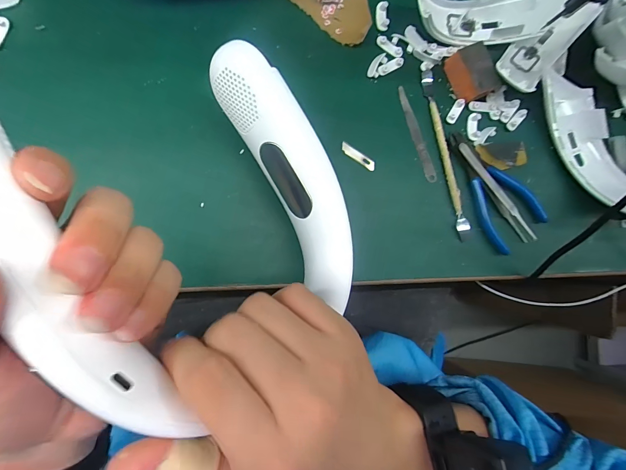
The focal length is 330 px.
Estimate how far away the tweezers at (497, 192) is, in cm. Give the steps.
Opposite edges: (459, 143), (531, 240)
Real size across the view ~ 11.5 cm
Size in pixels = sqrt((531 - 459)**2 + (240 - 143)**2) = 121 px
Distance from the camera = focal length * real size / size in pixels = 330 * 11.5 / 121 = 31.4 cm
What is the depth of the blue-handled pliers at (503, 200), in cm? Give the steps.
Opposite edges: (450, 136), (508, 253)
Real size across the view ~ 12.3 cm
Size in pixels = sqrt((508 - 450)**2 + (253 - 136)**2) = 131 px
Distance from the camera = focal length * real size / size in pixels = 330 * 12.3 / 131 = 31.0 cm
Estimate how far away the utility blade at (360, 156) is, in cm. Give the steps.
Opposite edges: (341, 145), (374, 168)
Real size across the view ~ 3.8 cm
Size in pixels = sqrt((374 - 341)**2 + (168 - 145)**2) = 40 px
Distance from the camera = focal length * real size / size in pixels = 330 * 3.8 / 40 = 31.4 cm
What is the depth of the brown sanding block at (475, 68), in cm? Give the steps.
Opposite edges: (460, 48), (481, 97)
Real size across the view ~ 5.0 cm
Size in pixels = sqrt((481 - 460)**2 + (97 - 48)**2) = 53 px
Distance from the camera = focal length * real size / size in pixels = 330 * 5.0 / 53 = 31.1 cm
